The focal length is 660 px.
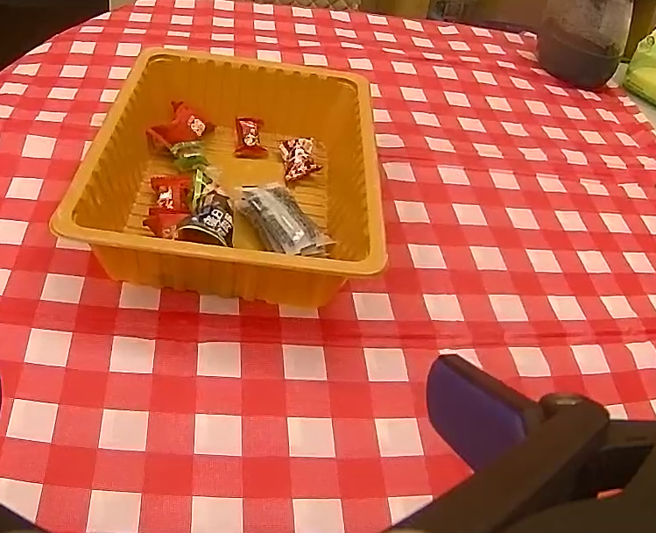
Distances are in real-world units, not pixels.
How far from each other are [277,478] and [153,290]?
0.164 m

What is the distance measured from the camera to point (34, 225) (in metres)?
0.465

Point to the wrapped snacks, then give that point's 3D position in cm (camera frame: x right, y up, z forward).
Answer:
(214,216), at (-7.8, 3.5, 44.5)

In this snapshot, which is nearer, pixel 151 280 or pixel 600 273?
pixel 151 280

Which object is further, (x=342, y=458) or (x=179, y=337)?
(x=179, y=337)

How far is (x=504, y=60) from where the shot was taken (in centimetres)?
84.9

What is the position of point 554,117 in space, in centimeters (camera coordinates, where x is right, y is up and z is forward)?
(28.2, 17.2, 75.0)

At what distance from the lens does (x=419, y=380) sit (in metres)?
0.428

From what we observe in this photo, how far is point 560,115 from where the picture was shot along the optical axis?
0.758 metres

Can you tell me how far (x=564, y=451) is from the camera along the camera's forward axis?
0.085 m

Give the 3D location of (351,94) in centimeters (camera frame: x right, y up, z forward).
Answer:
(2.4, 15.7, 58.8)

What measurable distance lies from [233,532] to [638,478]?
0.290 m

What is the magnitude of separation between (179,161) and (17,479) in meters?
0.301

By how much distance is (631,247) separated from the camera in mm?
583

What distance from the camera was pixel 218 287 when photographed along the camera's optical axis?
44.2 centimetres

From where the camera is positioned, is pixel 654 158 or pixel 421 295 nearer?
pixel 421 295

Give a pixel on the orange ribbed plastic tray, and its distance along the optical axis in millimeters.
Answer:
[364, 164], 489 millimeters

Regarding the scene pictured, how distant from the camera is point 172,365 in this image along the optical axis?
40.0 centimetres

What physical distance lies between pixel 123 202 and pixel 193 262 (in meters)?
0.108
